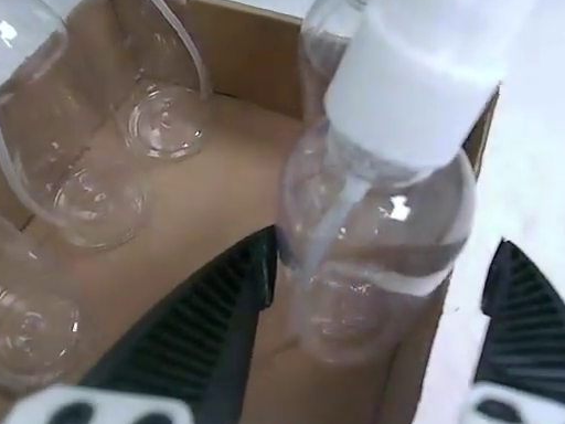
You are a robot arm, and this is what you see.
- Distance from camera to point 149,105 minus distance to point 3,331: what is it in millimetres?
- Roughly 42 millimeters
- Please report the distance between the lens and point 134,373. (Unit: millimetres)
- Roughly 89 millimeters
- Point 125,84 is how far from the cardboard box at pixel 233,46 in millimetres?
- Roughly 54 millimeters
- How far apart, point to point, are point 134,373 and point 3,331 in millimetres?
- Roughly 120 millimeters
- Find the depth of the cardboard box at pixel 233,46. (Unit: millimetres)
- Roughly 204 millimeters
